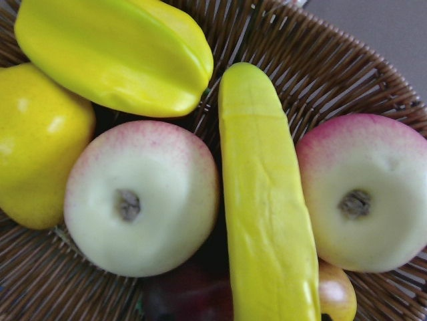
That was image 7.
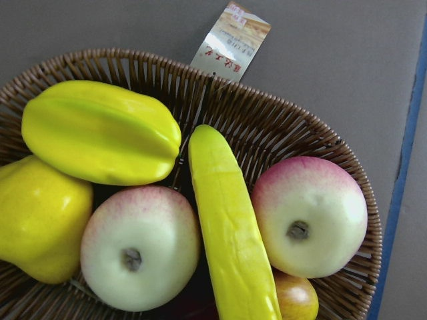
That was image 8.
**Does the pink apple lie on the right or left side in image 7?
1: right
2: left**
2

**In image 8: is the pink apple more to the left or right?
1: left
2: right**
2

